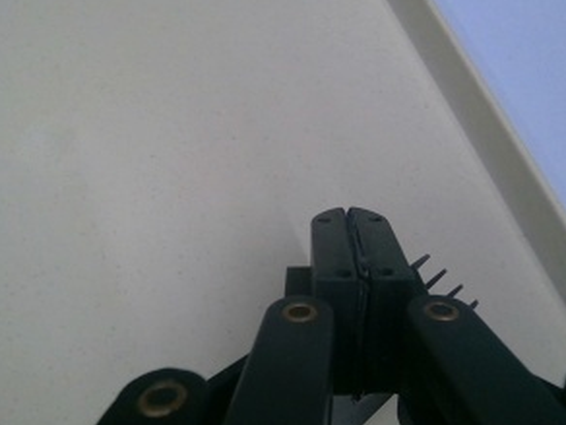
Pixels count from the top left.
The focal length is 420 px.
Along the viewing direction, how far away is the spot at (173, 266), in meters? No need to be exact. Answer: Approximately 0.12 meters.
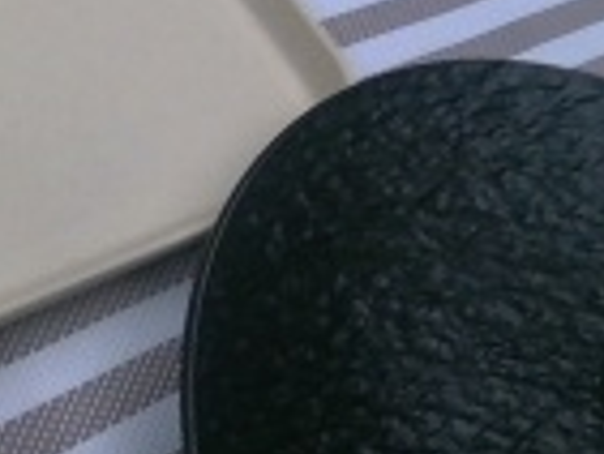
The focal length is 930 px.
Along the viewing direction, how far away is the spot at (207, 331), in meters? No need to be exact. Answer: Approximately 0.19 meters.
